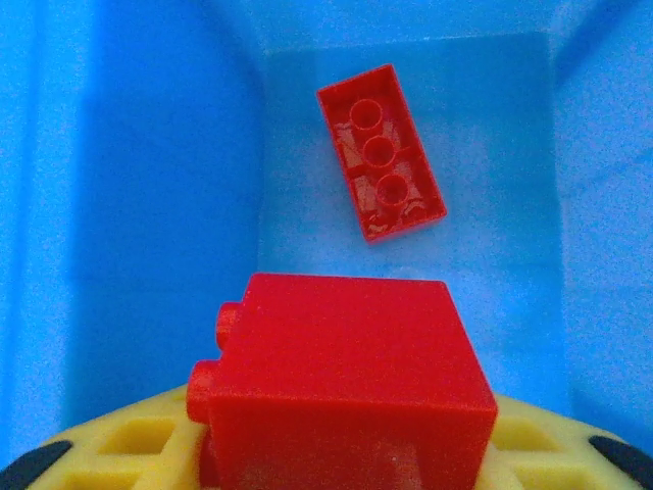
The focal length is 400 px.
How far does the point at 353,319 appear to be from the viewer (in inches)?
2.72

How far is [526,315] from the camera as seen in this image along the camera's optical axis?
0.160m

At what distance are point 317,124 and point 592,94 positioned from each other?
10.7 centimetres

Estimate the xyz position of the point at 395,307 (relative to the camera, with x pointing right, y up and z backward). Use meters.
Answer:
(0.013, -0.011, -0.073)

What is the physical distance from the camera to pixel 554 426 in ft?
0.217

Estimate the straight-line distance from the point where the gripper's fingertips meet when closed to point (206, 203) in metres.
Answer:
0.078

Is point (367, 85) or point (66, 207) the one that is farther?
point (367, 85)

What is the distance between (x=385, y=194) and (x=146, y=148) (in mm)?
94

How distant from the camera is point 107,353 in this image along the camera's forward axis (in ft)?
0.299

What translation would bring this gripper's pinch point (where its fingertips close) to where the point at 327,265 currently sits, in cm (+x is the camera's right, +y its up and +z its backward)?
(0.1, 2.7, -8.2)

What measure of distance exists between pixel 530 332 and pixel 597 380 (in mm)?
27

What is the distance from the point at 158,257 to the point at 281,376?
0.069 metres

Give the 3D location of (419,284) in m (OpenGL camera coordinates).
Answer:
(0.020, -0.008, -0.081)

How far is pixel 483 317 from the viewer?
0.163m

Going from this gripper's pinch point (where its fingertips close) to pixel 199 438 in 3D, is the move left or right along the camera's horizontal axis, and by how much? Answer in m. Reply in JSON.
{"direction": "left", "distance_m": 0.021}

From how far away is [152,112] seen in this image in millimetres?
109

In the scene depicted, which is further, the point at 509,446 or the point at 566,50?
the point at 566,50

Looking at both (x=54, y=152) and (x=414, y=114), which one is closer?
(x=54, y=152)

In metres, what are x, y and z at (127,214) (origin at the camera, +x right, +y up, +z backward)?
(-0.048, 0.008, -0.099)

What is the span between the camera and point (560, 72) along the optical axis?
164 mm

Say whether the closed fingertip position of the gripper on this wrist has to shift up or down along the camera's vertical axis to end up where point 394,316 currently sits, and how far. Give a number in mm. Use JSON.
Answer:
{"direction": "up", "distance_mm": 23}

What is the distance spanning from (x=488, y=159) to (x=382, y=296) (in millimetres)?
120

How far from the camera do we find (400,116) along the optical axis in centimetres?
16.7

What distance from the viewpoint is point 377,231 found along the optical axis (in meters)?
0.169

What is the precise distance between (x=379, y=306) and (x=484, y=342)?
10.9cm

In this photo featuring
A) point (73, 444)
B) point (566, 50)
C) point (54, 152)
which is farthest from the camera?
point (566, 50)

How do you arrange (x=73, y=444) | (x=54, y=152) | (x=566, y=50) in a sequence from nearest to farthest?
(x=73, y=444) → (x=54, y=152) → (x=566, y=50)
